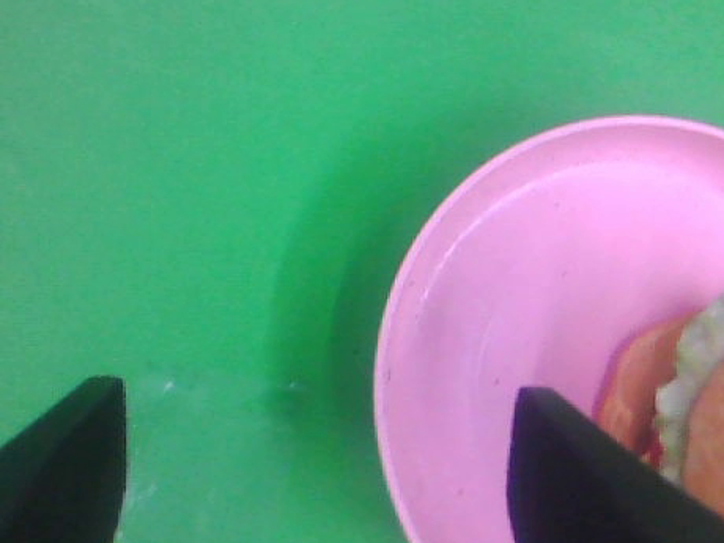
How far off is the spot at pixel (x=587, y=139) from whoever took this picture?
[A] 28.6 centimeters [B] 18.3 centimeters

A

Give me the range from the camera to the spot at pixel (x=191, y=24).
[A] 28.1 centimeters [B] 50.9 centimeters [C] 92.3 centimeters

A

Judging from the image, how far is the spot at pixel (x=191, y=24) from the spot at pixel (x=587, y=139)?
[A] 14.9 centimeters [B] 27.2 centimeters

A

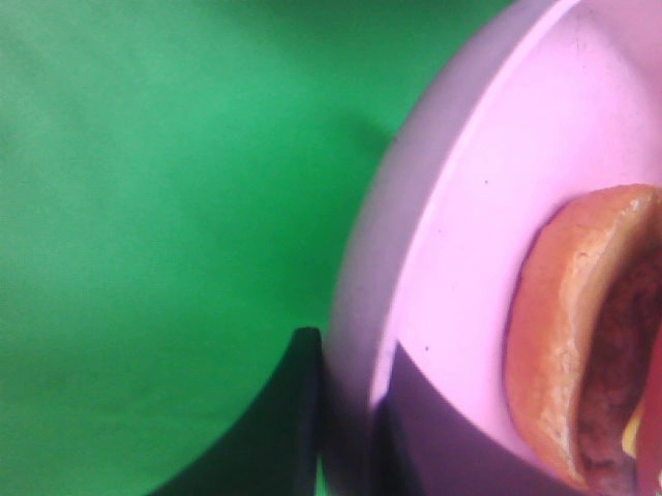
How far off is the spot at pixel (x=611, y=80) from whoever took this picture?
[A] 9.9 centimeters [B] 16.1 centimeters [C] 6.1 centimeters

B

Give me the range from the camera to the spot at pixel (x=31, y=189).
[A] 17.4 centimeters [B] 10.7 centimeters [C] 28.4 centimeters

A

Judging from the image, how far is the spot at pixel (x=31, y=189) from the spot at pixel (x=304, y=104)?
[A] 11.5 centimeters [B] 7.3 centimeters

A

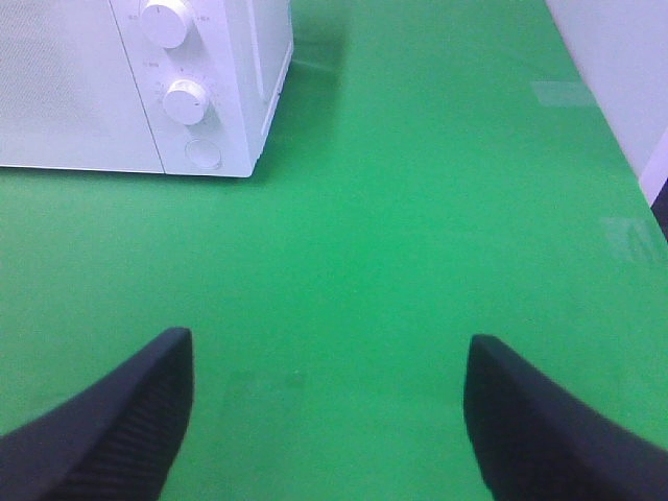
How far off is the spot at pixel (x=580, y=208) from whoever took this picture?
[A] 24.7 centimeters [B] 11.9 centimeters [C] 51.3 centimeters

C

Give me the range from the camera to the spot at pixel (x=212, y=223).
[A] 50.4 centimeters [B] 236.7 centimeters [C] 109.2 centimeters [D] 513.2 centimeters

A

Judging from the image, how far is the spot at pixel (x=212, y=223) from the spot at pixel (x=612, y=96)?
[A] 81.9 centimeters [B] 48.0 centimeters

B

